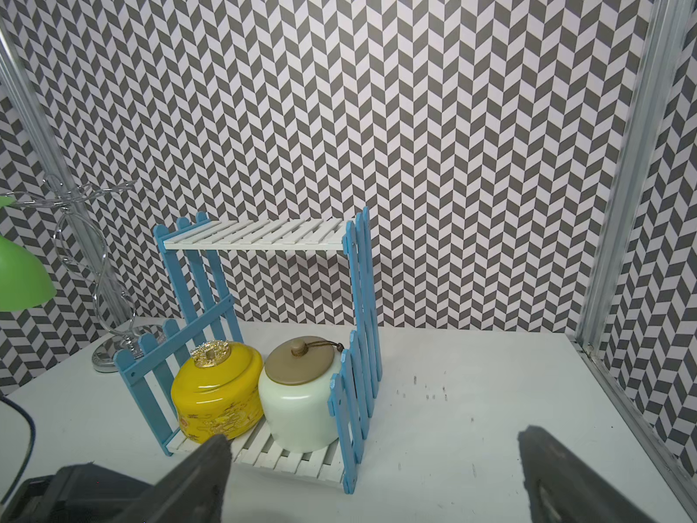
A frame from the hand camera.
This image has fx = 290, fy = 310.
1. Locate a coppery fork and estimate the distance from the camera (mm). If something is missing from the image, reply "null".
null
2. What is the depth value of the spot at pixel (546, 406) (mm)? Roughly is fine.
448 mm
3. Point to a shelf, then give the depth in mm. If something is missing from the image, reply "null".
(257, 233), 414 mm
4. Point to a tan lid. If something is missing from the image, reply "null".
(299, 365)
